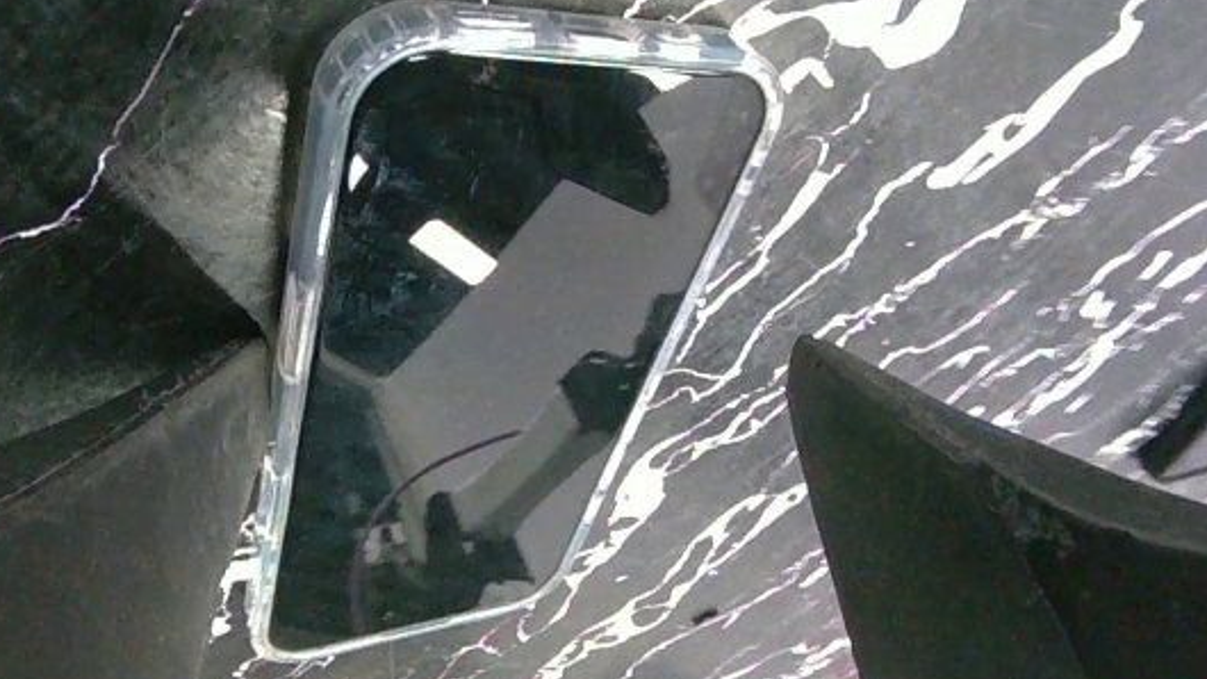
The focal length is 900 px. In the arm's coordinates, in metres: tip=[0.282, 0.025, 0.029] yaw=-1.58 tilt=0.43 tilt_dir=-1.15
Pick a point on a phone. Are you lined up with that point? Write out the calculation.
Phone: at (486, 445)
Going straight down, the gripper lands at: (508, 324)
Error right in the image ≈ -0.005 m
Error up in the image ≈ -0.032 m
Image right, in the arm's axes = (cos(yaw), sin(yaw)) = (cos(-1.58), sin(-1.58)) = (-0.009, -1.000)
Image up, in the arm's axes = (-sin(yaw), cos(yaw)) = (1.000, -0.009)
Move = error right × image right + error up × image up = -0.005 × (-0.009, -1.000) + (-0.032) × (1.000, -0.009) = (-0.032, 0.005) m
Target = tip + move = (0.282, 0.025) + (-0.032, 0.005) = (0.250, 0.030) m
Length of the move = √((-0.032)² + 0.005²) = 0.032 m
Lined up (within 0.02 m)? 0.032 ≥ 0.02, so no
